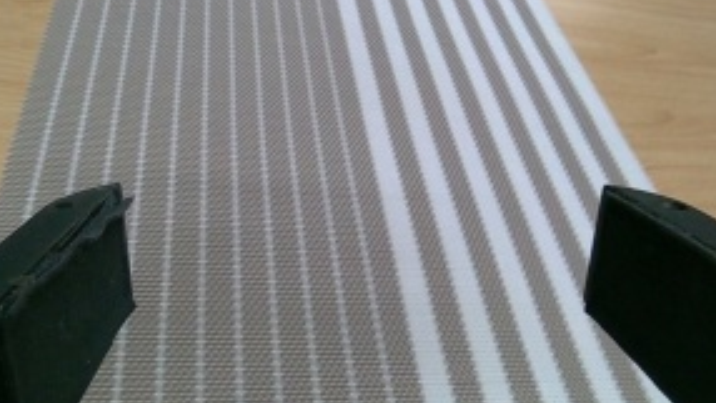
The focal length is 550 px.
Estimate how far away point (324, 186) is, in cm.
23.3
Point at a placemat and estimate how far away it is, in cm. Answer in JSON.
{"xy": [311, 73], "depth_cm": 27.5}
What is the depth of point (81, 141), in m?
0.221
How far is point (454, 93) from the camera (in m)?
0.289
